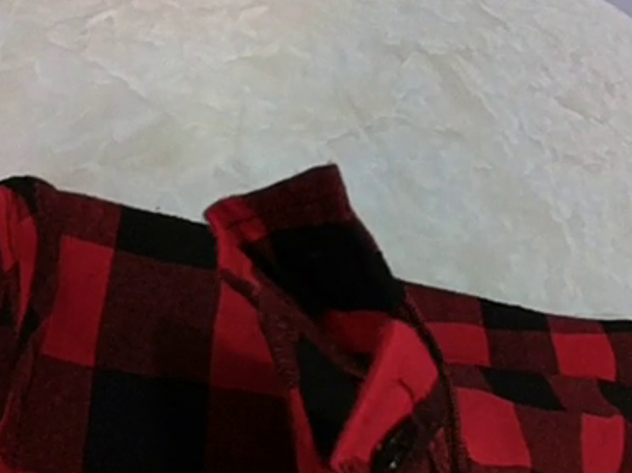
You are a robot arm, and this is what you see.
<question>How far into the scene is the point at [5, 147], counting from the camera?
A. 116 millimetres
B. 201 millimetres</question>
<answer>B</answer>
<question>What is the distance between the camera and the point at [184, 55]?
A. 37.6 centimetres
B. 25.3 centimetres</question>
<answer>B</answer>
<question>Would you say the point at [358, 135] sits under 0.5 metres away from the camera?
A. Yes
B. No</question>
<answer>A</answer>
